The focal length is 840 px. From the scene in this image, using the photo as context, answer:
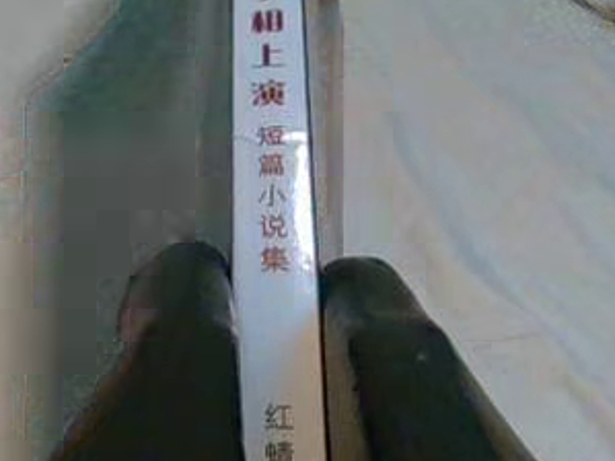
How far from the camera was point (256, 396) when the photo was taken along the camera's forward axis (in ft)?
0.29

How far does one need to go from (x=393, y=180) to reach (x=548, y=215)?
0.09 metres

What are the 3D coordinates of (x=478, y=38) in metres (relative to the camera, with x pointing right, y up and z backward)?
(0.145, 0.165, -0.747)

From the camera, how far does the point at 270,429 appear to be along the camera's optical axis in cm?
8.7

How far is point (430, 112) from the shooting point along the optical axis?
613 mm

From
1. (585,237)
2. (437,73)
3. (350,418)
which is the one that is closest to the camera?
(350,418)

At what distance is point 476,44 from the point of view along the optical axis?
0.74m

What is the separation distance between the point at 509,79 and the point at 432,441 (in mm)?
636

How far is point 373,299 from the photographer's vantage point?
90 millimetres

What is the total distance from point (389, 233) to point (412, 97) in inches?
7.46

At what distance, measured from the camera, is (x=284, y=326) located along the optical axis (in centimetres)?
9.3

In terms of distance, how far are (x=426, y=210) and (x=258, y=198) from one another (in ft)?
1.33

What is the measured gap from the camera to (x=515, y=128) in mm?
601

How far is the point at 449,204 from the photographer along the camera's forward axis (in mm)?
506

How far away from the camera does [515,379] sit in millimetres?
380

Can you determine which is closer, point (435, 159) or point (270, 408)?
point (270, 408)

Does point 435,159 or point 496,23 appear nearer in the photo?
point 435,159

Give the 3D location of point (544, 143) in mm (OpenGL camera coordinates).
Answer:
(156, 58, -584)

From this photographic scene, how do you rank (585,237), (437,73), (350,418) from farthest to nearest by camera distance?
1. (437,73)
2. (585,237)
3. (350,418)

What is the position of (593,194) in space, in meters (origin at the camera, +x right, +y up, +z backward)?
(0.168, 0.021, -0.526)

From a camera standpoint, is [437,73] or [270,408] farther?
[437,73]

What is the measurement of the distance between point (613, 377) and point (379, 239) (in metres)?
0.14
